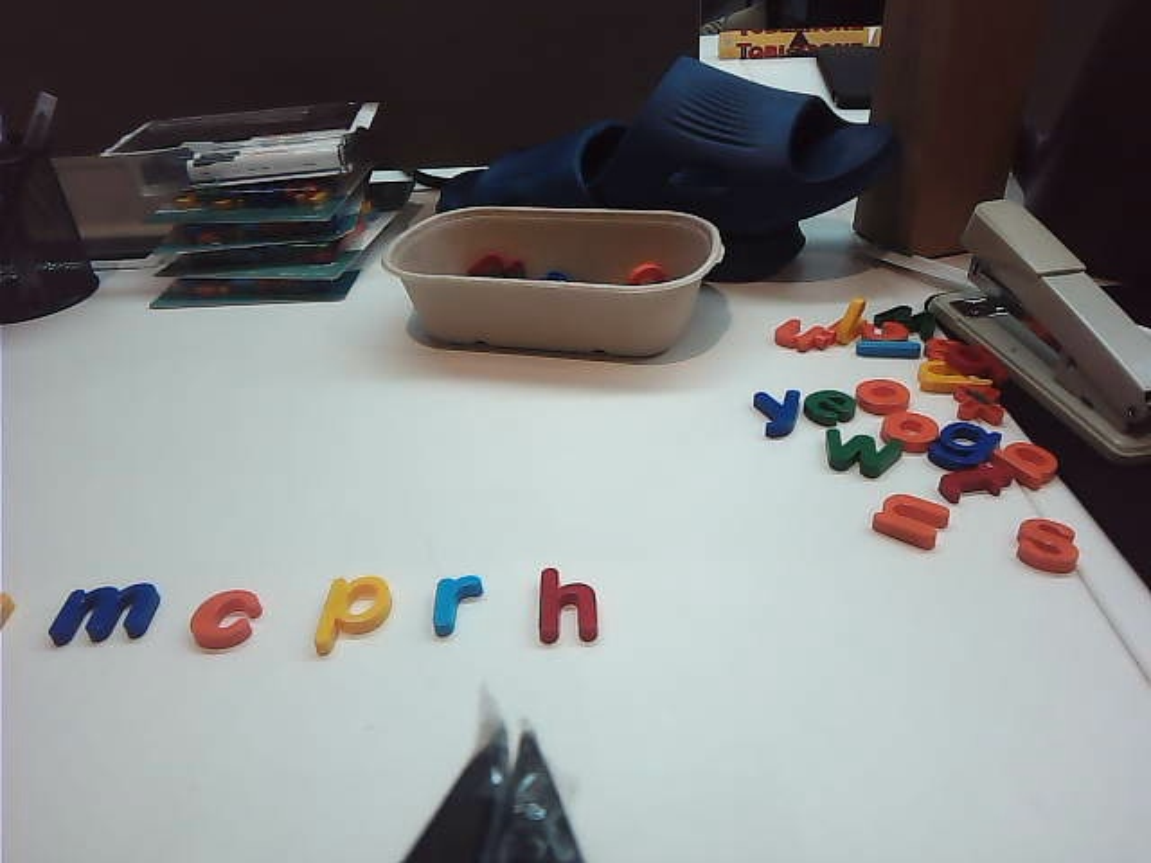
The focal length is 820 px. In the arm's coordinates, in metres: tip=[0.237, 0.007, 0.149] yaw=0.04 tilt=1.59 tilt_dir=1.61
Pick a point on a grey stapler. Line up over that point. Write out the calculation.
Grey stapler: pixel (1061, 328)
Going straight down, the gripper lands: below the image
Error right in the image ~ 0.215 m
Error up in the image ~ 0.286 m
Image right, in the arm's axes = (cos(yaw), sin(yaw)) = (cos(0.04), sin(0.04)) = (0.999, 0.040)
Image up, in the arm's axes = (-sin(yaw), cos(yaw)) = (-0.040, 0.999)
Move = error right * image right + error up * image up = 0.215 * (0.999, 0.040) + 0.286 * (-0.040, 0.999) = (0.203, 0.294) m
Target = tip + move = (0.237, 0.007) + (0.203, 0.294) = (0.440, 0.301) m
Distance to move = sqrt(0.203**2 + 0.294**2) = 0.357 m
Lined up before the move (within 0.02 m)? 0.357 >= 0.02, so no
